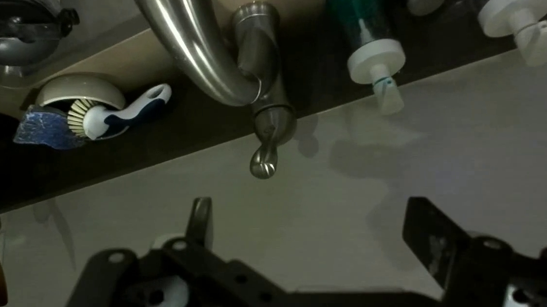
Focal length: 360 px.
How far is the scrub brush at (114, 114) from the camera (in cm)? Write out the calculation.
True size ≈ 14.0 cm
Edges: (67, 123), (163, 106)
Size in pixels = √((163 - 67)² + (123 - 106)²) = 97 px
Depth = focal length · true size / size in pixels = 360 · 14.0 / 97 = 52.0 cm
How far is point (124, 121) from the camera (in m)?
0.521
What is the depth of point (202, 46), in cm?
22.9
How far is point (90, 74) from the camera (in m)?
0.506
